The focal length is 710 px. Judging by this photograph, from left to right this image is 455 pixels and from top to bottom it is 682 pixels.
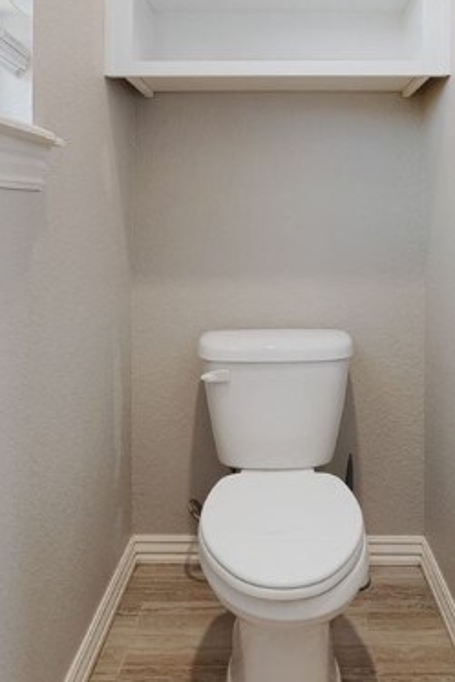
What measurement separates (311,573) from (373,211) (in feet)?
3.67

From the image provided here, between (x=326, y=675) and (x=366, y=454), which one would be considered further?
(x=366, y=454)

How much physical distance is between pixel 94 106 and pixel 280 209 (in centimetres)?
69

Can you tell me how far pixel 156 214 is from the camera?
2.15 m

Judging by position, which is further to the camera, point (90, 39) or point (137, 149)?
point (137, 149)

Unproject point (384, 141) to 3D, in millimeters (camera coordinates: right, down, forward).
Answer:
(478, -605, 2064)

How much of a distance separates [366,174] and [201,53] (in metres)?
0.62

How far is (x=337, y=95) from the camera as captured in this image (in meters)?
2.04

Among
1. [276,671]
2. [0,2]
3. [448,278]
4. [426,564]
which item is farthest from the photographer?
[426,564]

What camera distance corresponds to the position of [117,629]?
1.99 metres

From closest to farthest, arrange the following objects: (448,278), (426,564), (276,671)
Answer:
(276,671)
(448,278)
(426,564)

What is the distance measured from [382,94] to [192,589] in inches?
60.9

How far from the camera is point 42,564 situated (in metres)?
1.47

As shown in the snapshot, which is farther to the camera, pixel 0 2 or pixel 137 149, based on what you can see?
pixel 137 149

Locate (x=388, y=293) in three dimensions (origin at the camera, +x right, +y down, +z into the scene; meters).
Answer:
(0.49, -0.15, 2.15)

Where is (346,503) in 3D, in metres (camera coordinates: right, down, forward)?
(0.27, 0.36, 1.67)

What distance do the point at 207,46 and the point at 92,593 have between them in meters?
1.52

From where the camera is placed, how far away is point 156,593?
2.16 m

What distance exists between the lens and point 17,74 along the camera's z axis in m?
1.26

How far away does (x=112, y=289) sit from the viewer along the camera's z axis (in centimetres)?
193

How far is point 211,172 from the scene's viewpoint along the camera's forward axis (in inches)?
83.3

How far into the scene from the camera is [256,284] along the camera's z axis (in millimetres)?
2179

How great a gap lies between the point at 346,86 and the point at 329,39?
190mm
